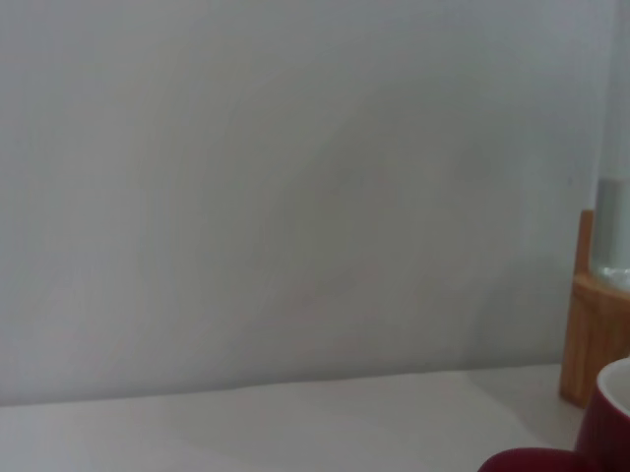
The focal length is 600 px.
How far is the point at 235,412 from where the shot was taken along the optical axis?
0.401m

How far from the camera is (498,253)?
0.507 meters

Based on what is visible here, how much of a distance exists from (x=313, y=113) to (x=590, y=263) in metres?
0.207

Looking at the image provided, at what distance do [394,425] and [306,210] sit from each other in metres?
0.162

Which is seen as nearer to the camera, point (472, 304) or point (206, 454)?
point (206, 454)

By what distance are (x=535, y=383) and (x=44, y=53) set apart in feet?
1.397

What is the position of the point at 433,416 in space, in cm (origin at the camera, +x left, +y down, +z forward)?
(-8.5, 12.1, 41.1)

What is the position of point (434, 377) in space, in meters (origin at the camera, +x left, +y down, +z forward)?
(-0.102, 0.112, 0.487)

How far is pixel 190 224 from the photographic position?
41.9 centimetres

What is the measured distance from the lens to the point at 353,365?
1.593ft

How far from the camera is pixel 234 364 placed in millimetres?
454

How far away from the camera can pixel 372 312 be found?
481 mm

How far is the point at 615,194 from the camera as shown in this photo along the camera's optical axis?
34.9 cm

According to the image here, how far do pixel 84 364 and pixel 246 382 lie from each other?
118 millimetres

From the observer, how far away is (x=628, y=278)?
347 mm

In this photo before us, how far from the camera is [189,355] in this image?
44.2cm

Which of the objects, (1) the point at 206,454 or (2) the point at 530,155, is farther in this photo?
(2) the point at 530,155

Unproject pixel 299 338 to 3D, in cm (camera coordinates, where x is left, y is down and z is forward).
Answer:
(0.7, 7.8, 46.6)

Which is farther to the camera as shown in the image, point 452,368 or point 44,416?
point 452,368

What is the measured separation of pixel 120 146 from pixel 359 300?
213 millimetres

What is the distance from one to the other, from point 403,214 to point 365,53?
0.126 m
